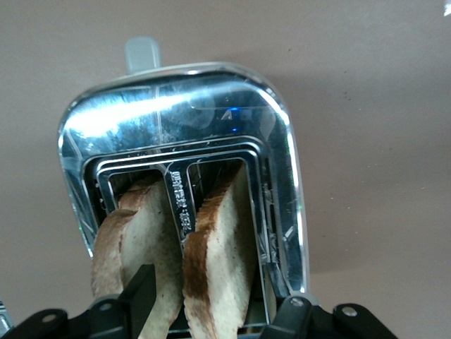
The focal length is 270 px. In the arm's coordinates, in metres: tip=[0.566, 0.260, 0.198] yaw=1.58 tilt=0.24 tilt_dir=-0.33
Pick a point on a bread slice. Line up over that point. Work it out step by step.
Bread slice: at (137, 236)
Going straight down, the gripper lands at: (210, 275)
Offset right in the picture ≈ -0.044 m
Offset up in the picture ≈ 0.023 m
Picture right, in the arm's axes = (cos(yaw), sin(yaw)) = (cos(1.58), sin(1.58)) = (-0.009, 1.000)
Picture up, in the arm's axes = (-sin(yaw), cos(yaw)) = (-1.000, -0.009)
Move = offset right × picture right + offset up × picture up = -0.044 × (-0.009, 1.000) + 0.023 × (-1.000, -0.009) = (-0.023, -0.044) m
Goal = tip + move = (0.566, 0.260) + (-0.023, -0.044) = (0.543, 0.216) m
Length of the move = √((-0.023)² + (-0.044)²) = 0.050 m
Lined up already (within 0.02 m)? 0.050 ≥ 0.02, so no
